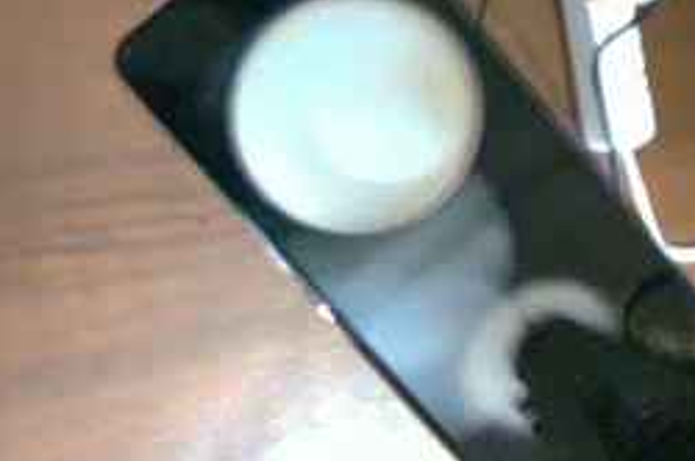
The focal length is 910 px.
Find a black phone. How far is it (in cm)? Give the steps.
Pixel: (532, 234)
Edges: (321, 304), (548, 112)
Apparent span = sqrt((548 - 321)^2 + (304 - 112)^2) = 297 px
Real span: about 6.8 cm
Distance from the camera = focal length * real span / apparent span = 910 * 6.8 / 297 = 20.8 cm
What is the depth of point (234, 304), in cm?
45.8
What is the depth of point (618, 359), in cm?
20.6
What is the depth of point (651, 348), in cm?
20.9
